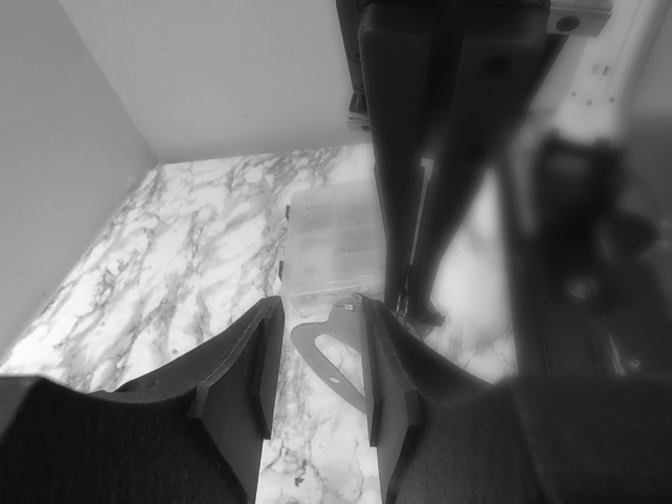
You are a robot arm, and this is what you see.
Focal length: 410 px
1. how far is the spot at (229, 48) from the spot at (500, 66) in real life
73.2 centimeters
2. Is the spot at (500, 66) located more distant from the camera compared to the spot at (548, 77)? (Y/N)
N
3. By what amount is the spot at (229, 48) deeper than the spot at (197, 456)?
65.7 centimeters
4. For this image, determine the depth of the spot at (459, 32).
12.1 centimeters
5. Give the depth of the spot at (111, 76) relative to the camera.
80.4 centimeters
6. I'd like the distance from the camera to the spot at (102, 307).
63.0 centimeters
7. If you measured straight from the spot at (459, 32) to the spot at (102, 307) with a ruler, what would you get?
66.4 centimeters
